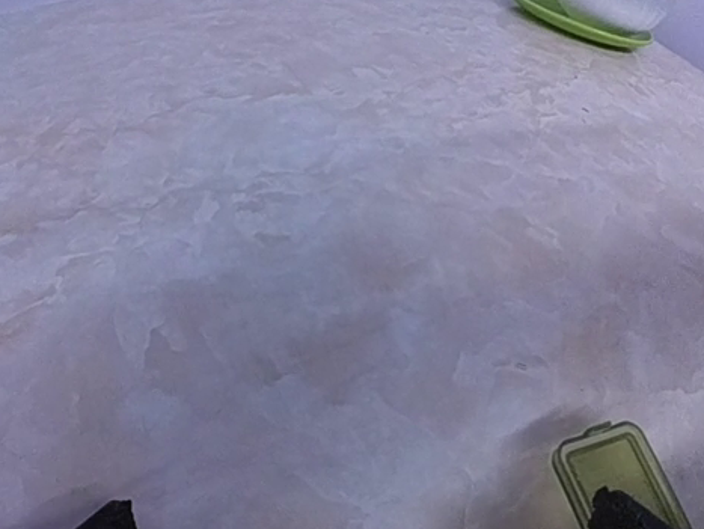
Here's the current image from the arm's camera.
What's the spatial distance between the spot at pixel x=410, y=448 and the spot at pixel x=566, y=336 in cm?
around 6.9 centimetres

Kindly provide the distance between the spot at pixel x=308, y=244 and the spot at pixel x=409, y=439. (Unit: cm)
around 7.6 centimetres

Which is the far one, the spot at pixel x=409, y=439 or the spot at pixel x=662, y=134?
the spot at pixel x=662, y=134

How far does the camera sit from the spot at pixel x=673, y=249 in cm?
around 20.8 centimetres

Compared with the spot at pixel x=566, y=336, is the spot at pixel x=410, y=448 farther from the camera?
no

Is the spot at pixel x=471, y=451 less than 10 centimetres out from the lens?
no

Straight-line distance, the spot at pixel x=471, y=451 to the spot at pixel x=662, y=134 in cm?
around 27.1 centimetres

